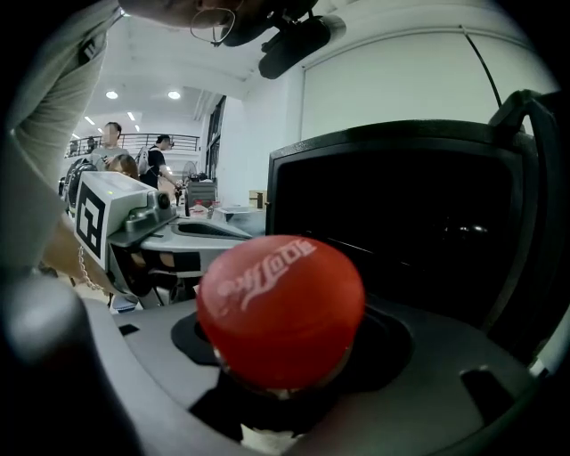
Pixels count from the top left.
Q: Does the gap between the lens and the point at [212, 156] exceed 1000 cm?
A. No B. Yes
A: A
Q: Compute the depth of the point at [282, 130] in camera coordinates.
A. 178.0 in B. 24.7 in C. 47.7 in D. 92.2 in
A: C
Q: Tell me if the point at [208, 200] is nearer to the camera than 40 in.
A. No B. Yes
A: A
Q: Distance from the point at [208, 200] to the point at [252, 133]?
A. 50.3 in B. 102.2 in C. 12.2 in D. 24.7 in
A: A
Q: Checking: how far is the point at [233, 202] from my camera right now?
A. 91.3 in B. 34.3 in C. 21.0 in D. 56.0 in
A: A
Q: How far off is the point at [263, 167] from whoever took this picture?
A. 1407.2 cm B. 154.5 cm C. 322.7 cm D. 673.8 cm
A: B
